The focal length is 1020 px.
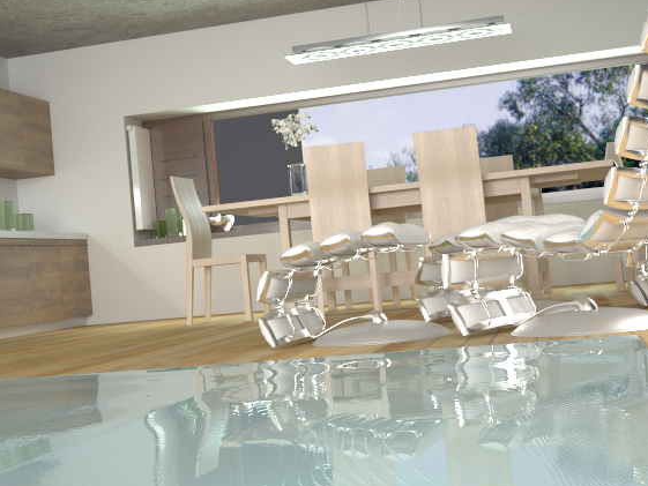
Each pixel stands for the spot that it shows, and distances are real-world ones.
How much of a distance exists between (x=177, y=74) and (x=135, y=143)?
71cm

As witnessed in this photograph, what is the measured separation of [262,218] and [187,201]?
2.03 m

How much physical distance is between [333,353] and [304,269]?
0.75 m

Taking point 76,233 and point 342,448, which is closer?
point 342,448

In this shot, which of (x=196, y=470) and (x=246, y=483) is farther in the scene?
(x=196, y=470)

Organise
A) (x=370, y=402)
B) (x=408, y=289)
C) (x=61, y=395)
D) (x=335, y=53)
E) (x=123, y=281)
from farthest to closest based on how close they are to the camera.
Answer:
(x=123, y=281) → (x=408, y=289) → (x=335, y=53) → (x=61, y=395) → (x=370, y=402)

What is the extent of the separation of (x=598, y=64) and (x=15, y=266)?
4.90m

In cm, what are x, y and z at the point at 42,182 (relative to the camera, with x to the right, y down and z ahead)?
(-251, -53, 903)

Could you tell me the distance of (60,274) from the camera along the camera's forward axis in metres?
8.41

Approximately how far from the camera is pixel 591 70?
27.5 ft

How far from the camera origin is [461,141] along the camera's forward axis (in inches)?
228

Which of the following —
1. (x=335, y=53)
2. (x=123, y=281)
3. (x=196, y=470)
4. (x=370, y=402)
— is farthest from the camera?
(x=123, y=281)

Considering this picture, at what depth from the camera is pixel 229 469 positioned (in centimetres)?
152

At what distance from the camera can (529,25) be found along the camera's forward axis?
26.5ft

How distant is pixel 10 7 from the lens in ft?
24.7

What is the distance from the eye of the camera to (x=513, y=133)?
854 cm

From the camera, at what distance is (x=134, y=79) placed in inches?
348

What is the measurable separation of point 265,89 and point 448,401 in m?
6.77

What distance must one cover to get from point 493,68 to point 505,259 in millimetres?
4737

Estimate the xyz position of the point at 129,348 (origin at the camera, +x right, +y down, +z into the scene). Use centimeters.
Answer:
(-92, 50, 486)

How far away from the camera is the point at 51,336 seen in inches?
281

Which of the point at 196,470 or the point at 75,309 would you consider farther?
the point at 75,309

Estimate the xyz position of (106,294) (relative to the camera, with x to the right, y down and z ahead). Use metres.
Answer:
(-1.89, 0.45, 8.88)
